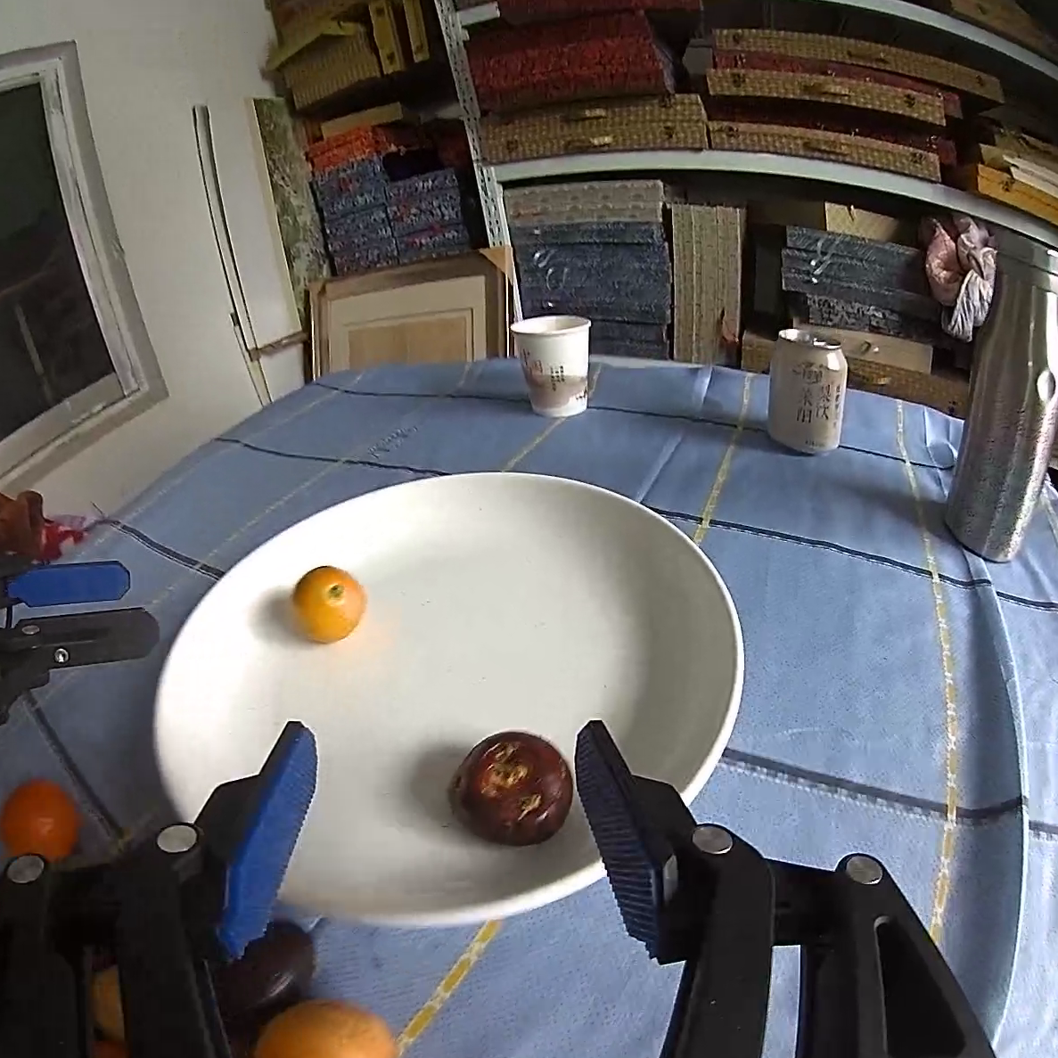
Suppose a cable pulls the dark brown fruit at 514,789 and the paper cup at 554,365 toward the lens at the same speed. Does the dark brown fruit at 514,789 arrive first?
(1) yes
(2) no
1
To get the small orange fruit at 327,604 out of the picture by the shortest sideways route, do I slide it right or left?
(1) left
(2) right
1
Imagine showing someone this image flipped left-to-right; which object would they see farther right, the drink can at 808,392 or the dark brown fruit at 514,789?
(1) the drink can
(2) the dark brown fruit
2
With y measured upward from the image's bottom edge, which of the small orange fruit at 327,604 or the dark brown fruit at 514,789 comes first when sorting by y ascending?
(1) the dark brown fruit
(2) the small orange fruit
1
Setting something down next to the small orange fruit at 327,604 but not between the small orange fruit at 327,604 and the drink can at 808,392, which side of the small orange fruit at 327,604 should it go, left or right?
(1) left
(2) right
1
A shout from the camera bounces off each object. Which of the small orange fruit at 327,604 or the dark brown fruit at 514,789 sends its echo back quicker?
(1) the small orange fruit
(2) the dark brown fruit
2
